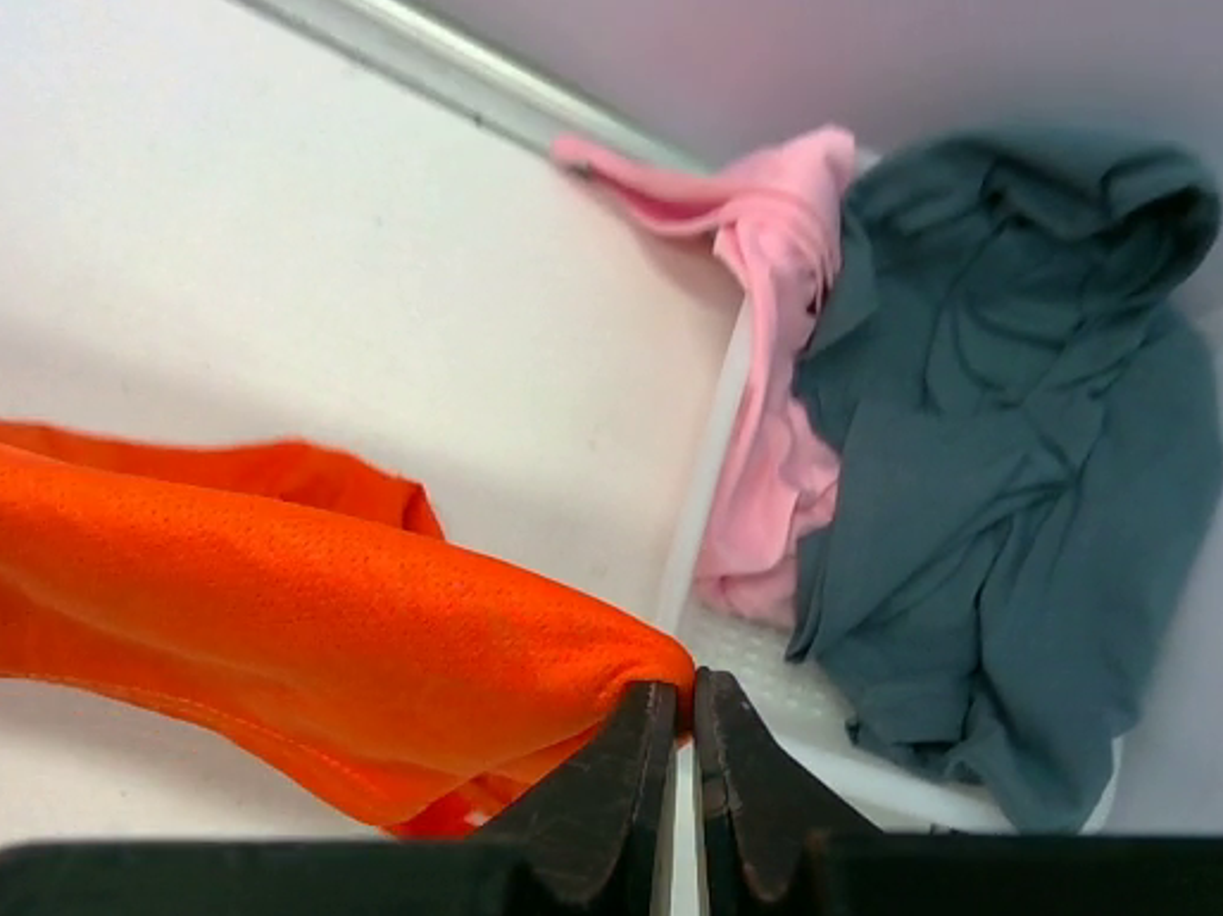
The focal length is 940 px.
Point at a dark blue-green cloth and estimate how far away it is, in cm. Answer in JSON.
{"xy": [1007, 381], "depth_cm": 60.1}
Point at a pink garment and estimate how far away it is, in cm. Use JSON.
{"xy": [769, 208], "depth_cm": 50.1}
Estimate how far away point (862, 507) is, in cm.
53.1
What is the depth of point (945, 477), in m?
0.55
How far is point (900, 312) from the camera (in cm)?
59.5
